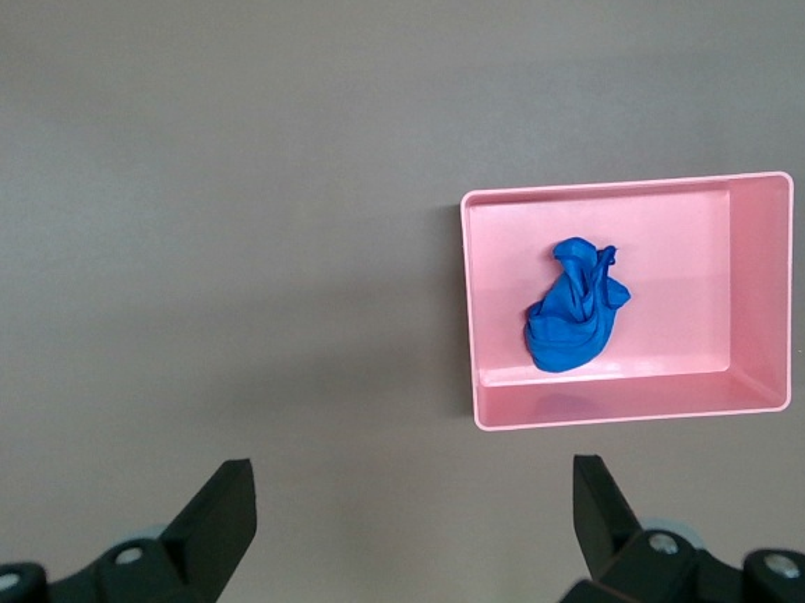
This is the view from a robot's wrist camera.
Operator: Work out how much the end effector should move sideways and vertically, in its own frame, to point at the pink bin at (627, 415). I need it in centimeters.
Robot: right 19.6 cm / down 13.3 cm
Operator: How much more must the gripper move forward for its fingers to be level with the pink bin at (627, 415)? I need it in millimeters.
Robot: around 372 mm
